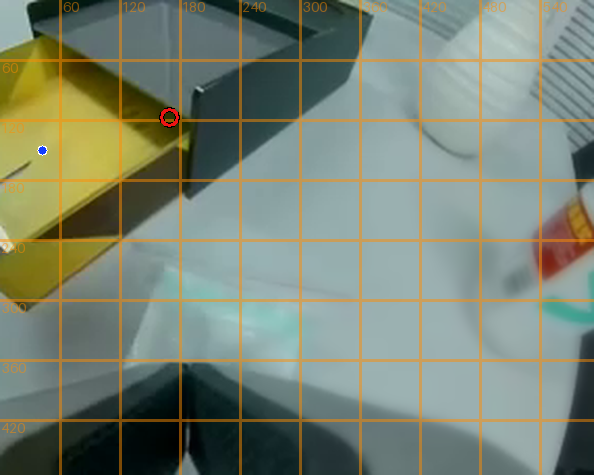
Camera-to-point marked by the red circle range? 22 centimeters
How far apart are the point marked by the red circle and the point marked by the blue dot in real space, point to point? 10 centimeters
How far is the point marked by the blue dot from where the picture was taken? 17 centimeters
